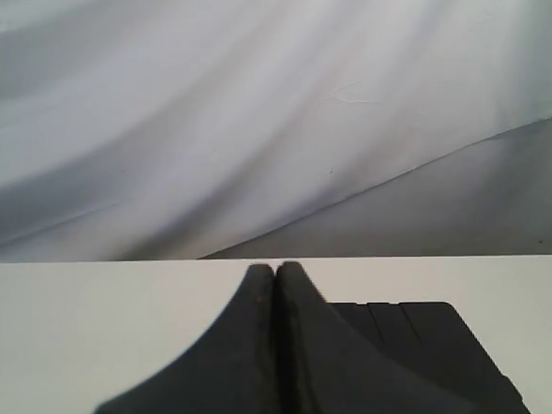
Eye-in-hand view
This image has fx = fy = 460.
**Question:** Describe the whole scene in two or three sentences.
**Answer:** Dark gripper fingers reach up from the bottom of the view over a plain, pale tabletop. A black object with grooves on its top lies on the right side. Behind the table hangs a wrinkled whitish sheet, with a darker grey area below its slanting lower edge.

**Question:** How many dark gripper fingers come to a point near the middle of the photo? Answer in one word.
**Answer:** Two

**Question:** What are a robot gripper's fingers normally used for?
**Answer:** They are used to grasp and hold objects.

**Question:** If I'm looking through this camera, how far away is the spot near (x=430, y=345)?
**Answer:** 18.5 inches.

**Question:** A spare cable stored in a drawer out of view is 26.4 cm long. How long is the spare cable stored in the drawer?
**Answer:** The spare cable is 26.4 cm long.

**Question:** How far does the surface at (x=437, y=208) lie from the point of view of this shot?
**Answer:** 40.6 inches.

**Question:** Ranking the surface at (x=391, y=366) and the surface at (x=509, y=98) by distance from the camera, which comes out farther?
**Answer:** The surface at (x=509, y=98).

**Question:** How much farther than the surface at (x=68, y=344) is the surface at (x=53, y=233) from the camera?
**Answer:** 17.2 inches.

